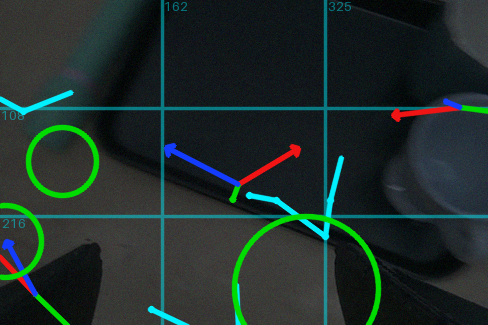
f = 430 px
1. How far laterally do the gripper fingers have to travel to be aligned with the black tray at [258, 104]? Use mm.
From here, 38 millimeters right.
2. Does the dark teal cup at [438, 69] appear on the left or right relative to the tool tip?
I'm going with right.
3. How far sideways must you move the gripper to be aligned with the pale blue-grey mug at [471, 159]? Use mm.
Estimate: 196 millimeters right.
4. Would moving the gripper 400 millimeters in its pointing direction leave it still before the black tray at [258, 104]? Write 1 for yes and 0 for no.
0
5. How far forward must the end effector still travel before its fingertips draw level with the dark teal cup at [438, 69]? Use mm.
203 millimeters.
